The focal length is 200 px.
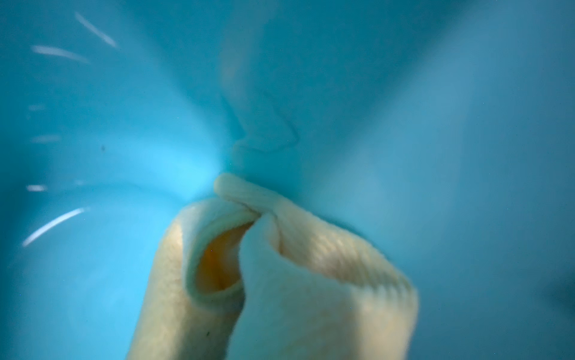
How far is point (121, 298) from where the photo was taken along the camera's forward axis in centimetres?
10.3

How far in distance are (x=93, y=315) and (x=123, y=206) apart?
53mm

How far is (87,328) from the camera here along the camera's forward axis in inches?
3.89

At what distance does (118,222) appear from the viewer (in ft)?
0.329

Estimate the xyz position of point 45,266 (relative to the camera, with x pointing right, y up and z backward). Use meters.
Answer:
(-0.108, -0.038, -0.092)

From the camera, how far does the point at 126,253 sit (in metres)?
0.102

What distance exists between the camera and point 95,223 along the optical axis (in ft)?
0.319

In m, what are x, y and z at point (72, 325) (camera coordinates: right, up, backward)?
(-0.100, -0.066, -0.096)

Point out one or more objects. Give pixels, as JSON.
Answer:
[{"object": "blue inner wall", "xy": [125, 140]}, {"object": "pale-yellow cloth", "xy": [280, 281]}]

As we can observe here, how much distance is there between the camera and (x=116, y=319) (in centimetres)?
10.2

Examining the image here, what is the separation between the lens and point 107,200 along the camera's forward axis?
0.097 m

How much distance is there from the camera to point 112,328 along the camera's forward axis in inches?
4.02
